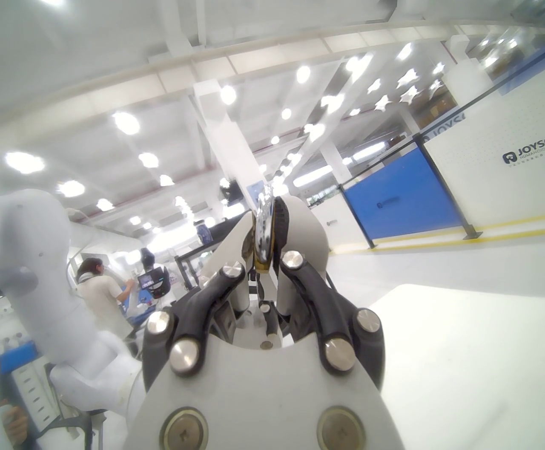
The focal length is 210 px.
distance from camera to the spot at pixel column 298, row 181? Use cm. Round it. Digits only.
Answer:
632
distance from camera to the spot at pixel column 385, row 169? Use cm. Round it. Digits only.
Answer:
251
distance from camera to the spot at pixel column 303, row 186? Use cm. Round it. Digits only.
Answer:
631
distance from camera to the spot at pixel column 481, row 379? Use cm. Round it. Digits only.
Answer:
27
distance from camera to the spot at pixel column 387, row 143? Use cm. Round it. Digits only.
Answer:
563
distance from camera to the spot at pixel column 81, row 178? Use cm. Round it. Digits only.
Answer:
377
